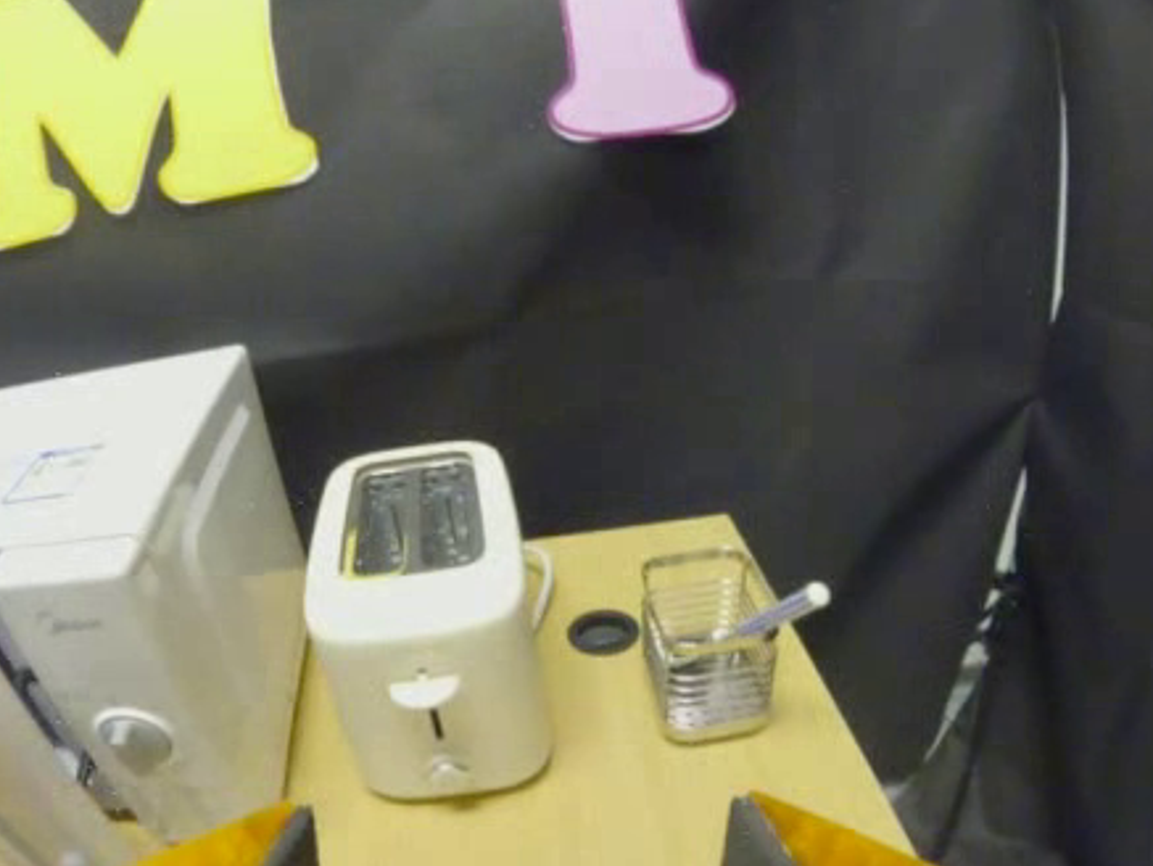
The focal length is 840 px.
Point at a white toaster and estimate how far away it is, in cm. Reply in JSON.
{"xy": [423, 598], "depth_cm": 44.1}
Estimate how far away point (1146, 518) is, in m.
0.63
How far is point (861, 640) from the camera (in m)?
0.97
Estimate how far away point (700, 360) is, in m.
0.78
